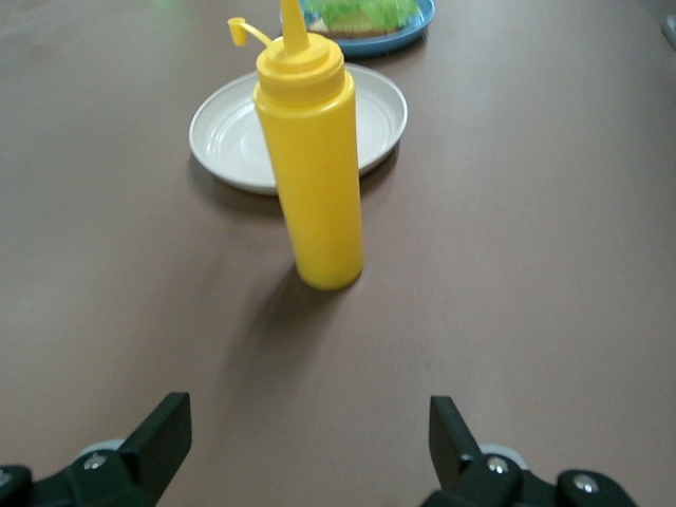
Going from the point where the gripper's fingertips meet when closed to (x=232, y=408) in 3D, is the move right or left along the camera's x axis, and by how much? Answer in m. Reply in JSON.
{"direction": "left", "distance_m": 0.049}

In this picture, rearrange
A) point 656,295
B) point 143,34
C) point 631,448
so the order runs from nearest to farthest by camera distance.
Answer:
point 631,448 → point 656,295 → point 143,34

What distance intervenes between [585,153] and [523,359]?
0.214 meters

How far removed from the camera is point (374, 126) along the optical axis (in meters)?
0.378

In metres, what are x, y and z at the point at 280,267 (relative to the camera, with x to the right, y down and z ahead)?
(-0.043, 0.009, 0.290)

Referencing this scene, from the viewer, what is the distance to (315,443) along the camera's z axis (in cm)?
21.2

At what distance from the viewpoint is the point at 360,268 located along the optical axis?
0.911 feet

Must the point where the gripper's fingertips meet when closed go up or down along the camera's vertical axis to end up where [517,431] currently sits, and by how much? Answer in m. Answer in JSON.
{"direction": "down", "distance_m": 0.032}

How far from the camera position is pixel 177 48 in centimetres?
54.3

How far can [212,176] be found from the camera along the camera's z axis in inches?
14.28

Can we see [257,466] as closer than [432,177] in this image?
Yes

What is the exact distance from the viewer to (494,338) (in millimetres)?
245

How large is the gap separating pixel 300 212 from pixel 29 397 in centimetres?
19.6

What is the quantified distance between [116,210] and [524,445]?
34.0 cm

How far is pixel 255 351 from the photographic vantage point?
24.9 cm

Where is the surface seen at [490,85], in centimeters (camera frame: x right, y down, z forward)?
(15.9, -18.0, 43.0)

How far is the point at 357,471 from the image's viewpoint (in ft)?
0.664

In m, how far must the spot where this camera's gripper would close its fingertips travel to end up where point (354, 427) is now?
0.064

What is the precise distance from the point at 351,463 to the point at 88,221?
0.284 meters

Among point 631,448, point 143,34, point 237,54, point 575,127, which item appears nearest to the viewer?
point 631,448

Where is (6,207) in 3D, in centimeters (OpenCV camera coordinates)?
(-29.2, -4.2, 35.4)

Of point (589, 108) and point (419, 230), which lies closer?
point (419, 230)

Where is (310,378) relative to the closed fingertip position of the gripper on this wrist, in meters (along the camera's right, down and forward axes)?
(-0.007, 0.011, 0.071)

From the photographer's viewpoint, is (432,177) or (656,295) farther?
(432,177)

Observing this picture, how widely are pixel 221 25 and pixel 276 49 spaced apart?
1.628ft

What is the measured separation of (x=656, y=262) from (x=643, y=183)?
84 mm

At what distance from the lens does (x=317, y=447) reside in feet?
0.691
